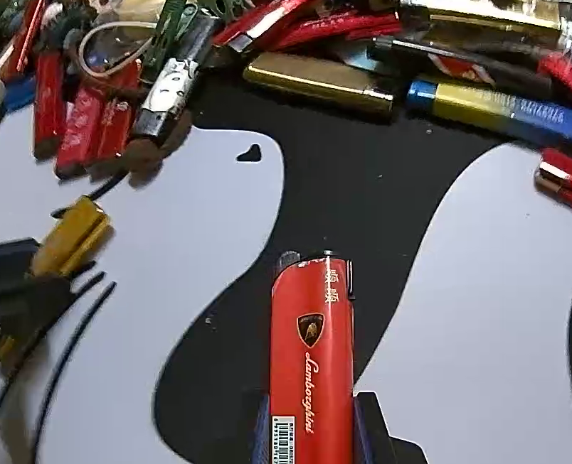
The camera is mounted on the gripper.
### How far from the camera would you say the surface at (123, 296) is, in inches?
6.3 inches

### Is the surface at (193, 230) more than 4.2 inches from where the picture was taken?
yes

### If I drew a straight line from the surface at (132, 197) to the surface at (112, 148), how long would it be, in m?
0.029 metres

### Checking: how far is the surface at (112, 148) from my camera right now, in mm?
193 millimetres

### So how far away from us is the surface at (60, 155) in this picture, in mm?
200 millimetres

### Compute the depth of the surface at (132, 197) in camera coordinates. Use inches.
7.3 inches

